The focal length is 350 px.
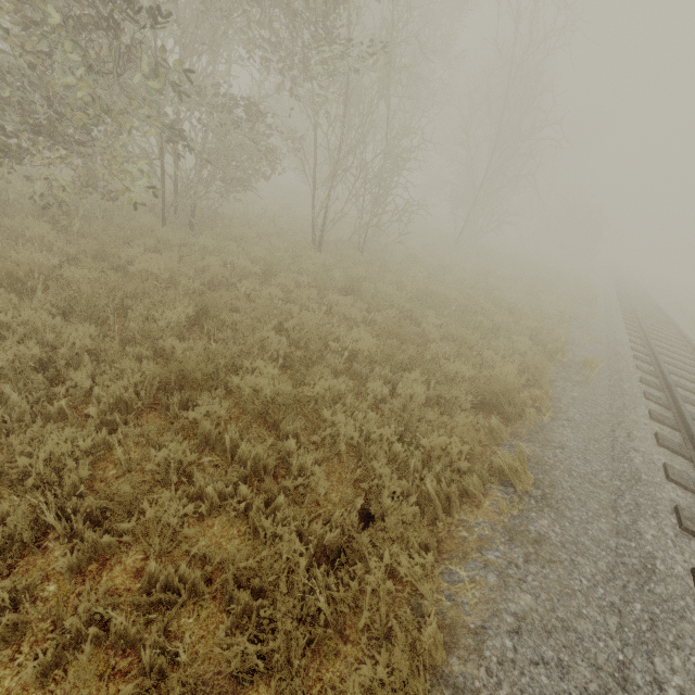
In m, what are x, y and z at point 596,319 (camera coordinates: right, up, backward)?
(9.50, 1.06, -13.24)

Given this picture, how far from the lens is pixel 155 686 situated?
7.28 ft

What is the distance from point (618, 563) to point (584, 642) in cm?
110

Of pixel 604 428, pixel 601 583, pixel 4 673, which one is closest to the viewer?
pixel 4 673

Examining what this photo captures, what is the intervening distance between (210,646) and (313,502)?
1.46 meters

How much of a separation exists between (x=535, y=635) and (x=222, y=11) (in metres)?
11.9

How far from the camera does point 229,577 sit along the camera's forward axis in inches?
103

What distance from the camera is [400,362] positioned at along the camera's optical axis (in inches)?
258

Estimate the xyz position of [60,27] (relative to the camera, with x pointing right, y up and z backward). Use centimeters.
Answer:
(-369, 411, -447)

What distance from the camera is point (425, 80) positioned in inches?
800

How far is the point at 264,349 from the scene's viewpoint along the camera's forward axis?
5289mm

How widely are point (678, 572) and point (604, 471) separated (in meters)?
1.48

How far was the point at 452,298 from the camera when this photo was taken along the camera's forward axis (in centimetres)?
1074

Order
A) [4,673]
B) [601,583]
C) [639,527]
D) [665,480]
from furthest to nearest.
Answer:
[665,480]
[639,527]
[601,583]
[4,673]

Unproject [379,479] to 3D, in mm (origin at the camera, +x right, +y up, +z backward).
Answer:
(361, -1485, -3912)

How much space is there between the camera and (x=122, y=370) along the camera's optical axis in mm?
4270

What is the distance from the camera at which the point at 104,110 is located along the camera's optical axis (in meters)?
5.36

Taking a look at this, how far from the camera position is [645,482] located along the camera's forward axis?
4.42 metres

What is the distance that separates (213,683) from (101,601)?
999 millimetres

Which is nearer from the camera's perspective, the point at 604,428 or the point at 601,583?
the point at 601,583

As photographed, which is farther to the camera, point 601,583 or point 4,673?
point 601,583

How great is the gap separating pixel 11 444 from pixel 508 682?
4.62 m

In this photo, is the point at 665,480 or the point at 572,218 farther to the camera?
the point at 572,218
